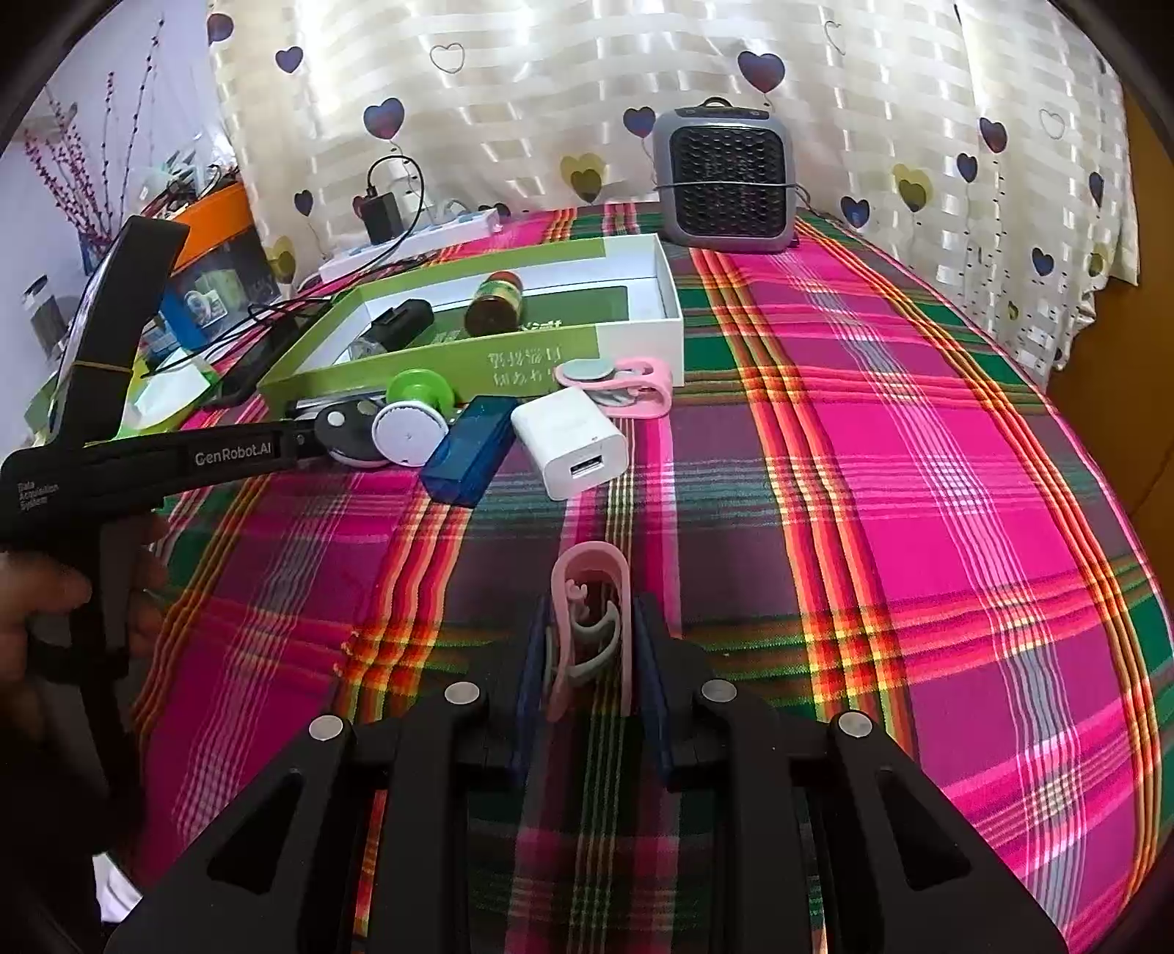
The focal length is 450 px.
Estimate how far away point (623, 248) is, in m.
0.282
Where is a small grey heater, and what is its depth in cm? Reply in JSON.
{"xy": [723, 160], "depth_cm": 27.3}
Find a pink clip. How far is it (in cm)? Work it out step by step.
Pixel: (642, 379)
Edge pixels: (577, 388), (672, 388)
Size in pixels = 672 - 577 = 95 px
Physical size ≈ 3.9 cm
Distance = focal length * physical size / size in pixels = 450 * 3.9 / 95 = 18.5 cm
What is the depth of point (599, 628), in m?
0.114
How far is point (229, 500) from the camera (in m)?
0.199
